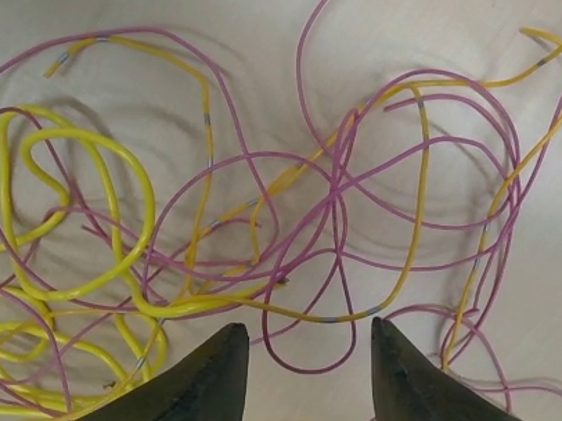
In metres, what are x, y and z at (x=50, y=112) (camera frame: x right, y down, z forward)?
(-0.072, -0.030, 0.181)

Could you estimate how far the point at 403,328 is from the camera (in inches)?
7.85

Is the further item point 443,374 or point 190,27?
point 190,27

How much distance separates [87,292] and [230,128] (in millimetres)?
75

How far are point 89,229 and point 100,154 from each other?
26 millimetres

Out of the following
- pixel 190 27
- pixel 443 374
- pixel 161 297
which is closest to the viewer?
pixel 443 374

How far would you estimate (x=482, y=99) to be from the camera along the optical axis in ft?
0.583

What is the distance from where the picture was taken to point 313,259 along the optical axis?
19.3cm

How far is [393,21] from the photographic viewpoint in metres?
0.172

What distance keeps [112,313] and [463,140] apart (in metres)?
0.136

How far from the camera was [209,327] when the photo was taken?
20.1 centimetres

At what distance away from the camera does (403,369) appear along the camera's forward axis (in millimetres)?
101

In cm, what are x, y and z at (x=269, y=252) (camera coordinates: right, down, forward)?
(-0.4, 1.5, 19.2)

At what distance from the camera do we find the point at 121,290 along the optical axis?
0.197 m

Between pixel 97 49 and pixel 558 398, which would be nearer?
pixel 97 49

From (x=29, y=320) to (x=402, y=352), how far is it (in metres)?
0.146

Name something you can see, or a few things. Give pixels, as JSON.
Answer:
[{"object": "cables", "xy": [298, 202]}]

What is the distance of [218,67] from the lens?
0.177m
